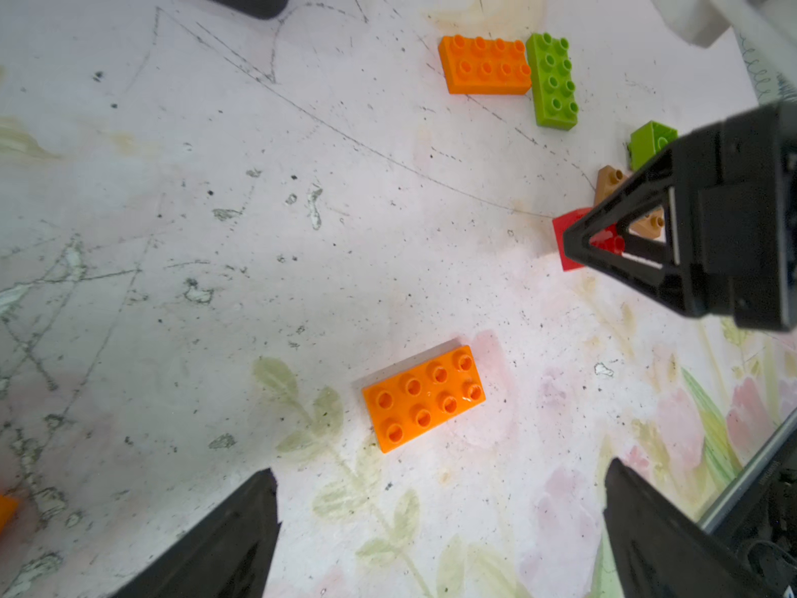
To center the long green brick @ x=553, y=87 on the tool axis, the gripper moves 7.9 cm right and 10.3 cm up.
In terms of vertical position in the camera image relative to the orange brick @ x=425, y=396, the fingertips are further down.
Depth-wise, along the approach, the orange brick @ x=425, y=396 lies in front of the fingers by 7.7 cm.
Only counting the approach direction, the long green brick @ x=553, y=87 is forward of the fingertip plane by 21.9 cm.
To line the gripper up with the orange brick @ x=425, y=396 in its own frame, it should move 1.0 cm left and 3.8 cm down.
